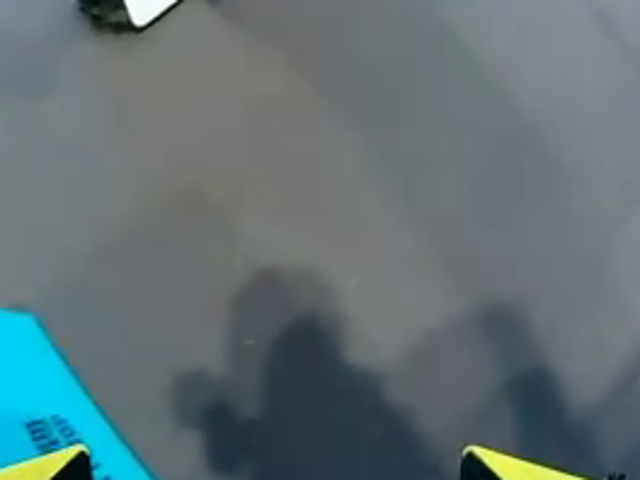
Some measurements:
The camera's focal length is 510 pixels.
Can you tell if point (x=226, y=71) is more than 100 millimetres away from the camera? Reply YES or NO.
YES
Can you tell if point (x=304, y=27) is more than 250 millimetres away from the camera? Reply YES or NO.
YES
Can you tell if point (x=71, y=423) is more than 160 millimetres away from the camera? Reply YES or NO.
YES
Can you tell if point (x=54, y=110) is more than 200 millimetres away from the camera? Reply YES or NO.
YES
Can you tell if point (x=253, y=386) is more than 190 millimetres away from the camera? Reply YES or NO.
YES
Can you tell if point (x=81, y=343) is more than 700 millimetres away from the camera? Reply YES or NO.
NO
